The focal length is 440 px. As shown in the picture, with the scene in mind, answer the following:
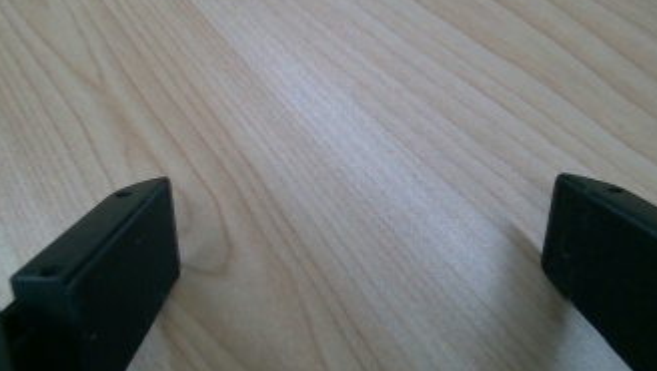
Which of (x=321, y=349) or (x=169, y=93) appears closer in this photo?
(x=321, y=349)

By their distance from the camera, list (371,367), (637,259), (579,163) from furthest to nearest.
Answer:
(579,163), (371,367), (637,259)

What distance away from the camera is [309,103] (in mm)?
121

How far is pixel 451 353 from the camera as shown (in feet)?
0.306

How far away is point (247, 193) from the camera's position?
0.355 ft

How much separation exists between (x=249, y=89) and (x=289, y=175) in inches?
1.19

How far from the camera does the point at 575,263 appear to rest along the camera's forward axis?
80mm

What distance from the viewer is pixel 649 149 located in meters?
0.115

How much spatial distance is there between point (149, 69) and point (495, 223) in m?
0.104

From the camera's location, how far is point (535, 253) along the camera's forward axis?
0.338 ft

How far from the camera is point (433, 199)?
0.357ft

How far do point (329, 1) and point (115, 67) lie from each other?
0.069 metres

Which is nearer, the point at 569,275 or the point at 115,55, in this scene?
the point at 569,275

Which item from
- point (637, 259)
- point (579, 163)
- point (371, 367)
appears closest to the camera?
point (637, 259)

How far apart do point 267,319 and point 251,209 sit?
26mm

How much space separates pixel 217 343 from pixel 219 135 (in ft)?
0.172

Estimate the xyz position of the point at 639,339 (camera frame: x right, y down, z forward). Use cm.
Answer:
(4.7, 2.3, 6.7)

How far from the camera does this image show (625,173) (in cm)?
11.3

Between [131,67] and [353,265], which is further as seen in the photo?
[131,67]

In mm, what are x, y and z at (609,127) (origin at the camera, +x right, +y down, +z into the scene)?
(77, -16, 119)

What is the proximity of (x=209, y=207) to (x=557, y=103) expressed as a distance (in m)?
0.099

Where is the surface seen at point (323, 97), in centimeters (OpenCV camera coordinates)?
(-0.2, -2.5, 12.1)

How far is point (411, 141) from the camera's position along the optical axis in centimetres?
11.6
